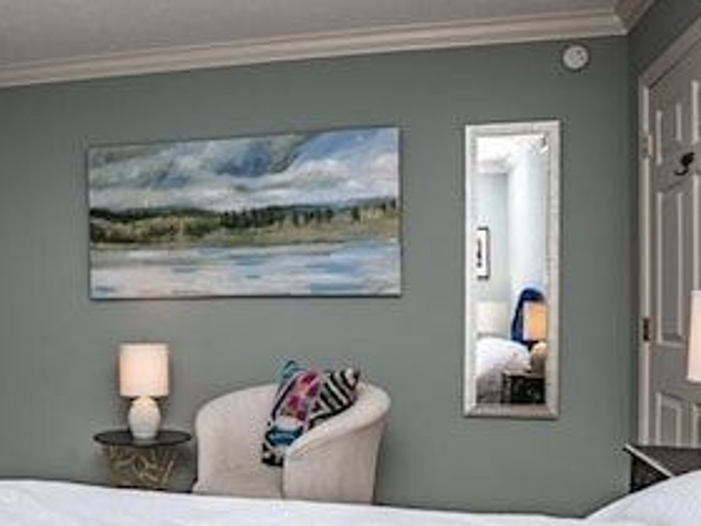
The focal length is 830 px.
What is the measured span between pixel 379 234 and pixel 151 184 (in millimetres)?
1270

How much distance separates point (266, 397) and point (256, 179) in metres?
1.17

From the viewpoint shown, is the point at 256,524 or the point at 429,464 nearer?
the point at 256,524

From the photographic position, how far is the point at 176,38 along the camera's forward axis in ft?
14.0

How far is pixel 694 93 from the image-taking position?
3393 mm

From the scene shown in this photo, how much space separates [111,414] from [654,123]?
3.01 m

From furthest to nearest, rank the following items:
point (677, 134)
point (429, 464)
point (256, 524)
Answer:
point (429, 464) → point (677, 134) → point (256, 524)

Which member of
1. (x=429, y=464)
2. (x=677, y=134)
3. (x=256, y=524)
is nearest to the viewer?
(x=256, y=524)

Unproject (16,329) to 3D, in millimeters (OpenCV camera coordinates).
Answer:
(-1933, 377, 4516)

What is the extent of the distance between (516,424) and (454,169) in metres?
1.32

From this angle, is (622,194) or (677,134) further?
(622,194)

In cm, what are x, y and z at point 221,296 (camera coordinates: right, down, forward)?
(-70, 18, 442)

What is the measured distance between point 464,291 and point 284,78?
145 centimetres

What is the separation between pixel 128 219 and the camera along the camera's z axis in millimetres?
4469

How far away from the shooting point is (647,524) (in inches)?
64.3

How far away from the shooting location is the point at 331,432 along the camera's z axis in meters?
3.36

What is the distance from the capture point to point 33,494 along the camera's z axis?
1813 mm

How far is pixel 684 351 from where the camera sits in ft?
11.4

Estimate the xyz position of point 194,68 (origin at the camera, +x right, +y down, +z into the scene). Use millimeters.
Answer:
(-862, -1053, 4503)

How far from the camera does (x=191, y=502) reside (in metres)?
1.85

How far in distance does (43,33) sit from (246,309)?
5.75 ft

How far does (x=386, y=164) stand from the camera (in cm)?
437
